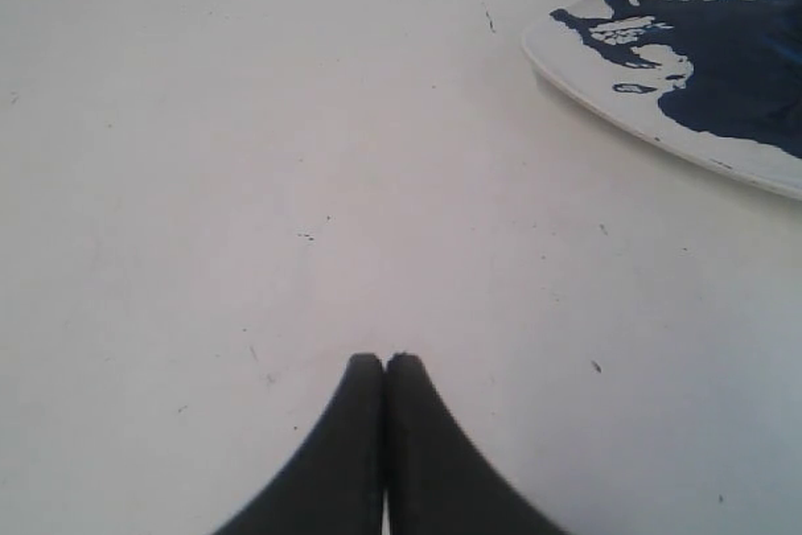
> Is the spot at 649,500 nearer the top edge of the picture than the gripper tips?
No
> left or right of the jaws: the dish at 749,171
Right
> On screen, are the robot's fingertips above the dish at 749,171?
No
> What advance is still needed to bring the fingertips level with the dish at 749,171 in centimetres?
18.8 cm
